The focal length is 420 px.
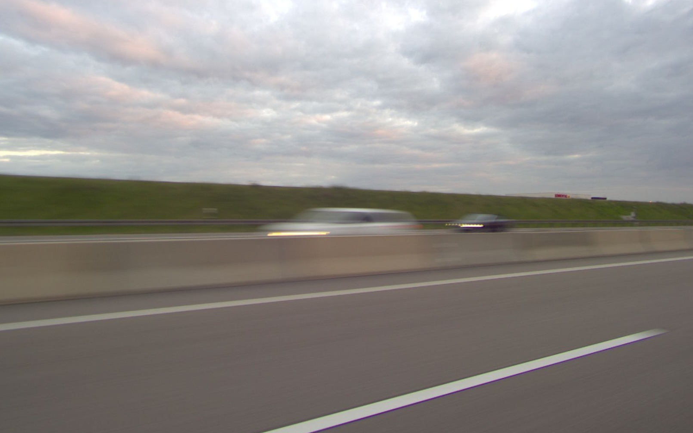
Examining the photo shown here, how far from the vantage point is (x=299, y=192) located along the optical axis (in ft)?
117

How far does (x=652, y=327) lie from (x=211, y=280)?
651 cm

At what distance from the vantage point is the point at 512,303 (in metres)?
6.85

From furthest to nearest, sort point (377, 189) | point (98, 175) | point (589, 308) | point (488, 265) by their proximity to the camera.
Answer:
point (377, 189), point (98, 175), point (488, 265), point (589, 308)

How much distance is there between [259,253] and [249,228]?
21.5 meters

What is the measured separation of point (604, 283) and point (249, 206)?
85.3 feet

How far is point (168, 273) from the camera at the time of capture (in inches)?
277

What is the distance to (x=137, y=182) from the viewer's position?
96.7ft

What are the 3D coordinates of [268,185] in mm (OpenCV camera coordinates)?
(-7455, -2835, 40318)

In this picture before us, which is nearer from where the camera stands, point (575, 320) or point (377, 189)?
point (575, 320)

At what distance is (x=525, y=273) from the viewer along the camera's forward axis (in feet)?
32.6

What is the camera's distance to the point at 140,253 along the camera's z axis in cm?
685

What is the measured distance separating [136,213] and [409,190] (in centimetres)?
2606

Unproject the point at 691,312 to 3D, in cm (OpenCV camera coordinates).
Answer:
(514, 137, 662)

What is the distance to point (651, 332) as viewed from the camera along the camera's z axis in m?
5.50

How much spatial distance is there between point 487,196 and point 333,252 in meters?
45.1

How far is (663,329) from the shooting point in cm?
569

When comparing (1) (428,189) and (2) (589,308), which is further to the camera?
(1) (428,189)

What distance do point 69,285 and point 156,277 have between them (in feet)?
4.02

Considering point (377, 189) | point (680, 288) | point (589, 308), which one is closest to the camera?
point (589, 308)

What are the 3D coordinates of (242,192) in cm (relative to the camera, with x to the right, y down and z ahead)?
(-813, -180, 3277)

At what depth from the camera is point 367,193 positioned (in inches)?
1563
